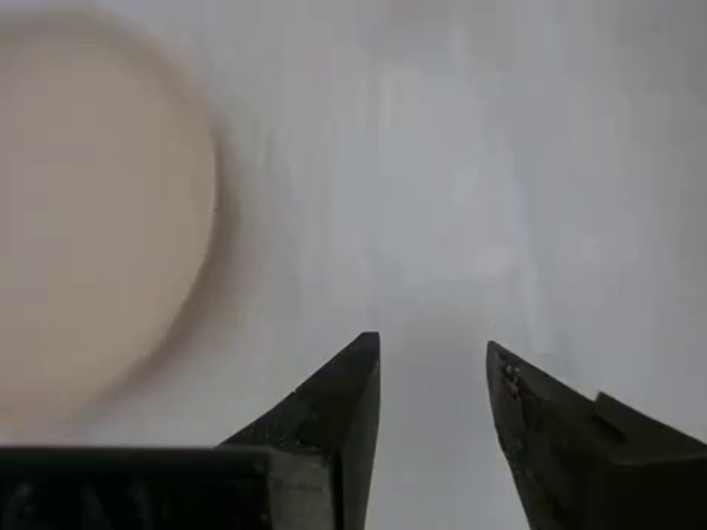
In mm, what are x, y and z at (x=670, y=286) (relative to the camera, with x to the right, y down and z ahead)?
(148, 10, 211)

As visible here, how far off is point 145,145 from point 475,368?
8.17 inches

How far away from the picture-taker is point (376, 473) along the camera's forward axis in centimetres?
22.0

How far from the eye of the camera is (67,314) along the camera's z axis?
0.829ft

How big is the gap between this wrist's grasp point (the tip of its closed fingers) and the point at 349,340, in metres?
0.13

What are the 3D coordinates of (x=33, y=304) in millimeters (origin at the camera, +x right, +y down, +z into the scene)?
(-168, 21, 257)

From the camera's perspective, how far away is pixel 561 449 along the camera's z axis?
6.7 centimetres

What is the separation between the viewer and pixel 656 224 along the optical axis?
0.22 m

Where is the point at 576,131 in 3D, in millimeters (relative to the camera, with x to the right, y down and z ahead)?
(112, -67, 230)

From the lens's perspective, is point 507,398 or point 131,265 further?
point 131,265

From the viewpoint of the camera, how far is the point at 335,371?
0.274 ft

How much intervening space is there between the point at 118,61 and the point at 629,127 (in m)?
0.28

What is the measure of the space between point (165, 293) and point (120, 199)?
0.06 metres

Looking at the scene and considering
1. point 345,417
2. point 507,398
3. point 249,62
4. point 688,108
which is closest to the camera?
point 345,417

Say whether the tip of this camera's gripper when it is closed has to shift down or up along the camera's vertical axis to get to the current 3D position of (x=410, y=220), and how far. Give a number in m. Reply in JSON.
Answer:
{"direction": "up", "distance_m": 0.041}

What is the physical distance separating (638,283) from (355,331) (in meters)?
0.14

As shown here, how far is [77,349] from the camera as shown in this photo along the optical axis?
0.808 feet

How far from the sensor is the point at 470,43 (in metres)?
0.25

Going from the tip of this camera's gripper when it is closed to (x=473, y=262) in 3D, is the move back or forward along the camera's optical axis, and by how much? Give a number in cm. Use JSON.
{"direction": "forward", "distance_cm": 12.0}

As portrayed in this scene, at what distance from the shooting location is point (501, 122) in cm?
23.8

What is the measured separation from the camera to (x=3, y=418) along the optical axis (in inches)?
9.36

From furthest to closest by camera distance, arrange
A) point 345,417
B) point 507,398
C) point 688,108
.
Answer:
1. point 688,108
2. point 507,398
3. point 345,417

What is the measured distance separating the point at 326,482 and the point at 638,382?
8.00 inches

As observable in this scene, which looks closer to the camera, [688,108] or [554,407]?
[554,407]

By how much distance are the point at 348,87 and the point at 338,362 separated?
202mm

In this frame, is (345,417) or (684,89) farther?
(684,89)

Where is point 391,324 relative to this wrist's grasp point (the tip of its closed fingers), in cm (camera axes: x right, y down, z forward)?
(0.2, 1.0, 12.2)
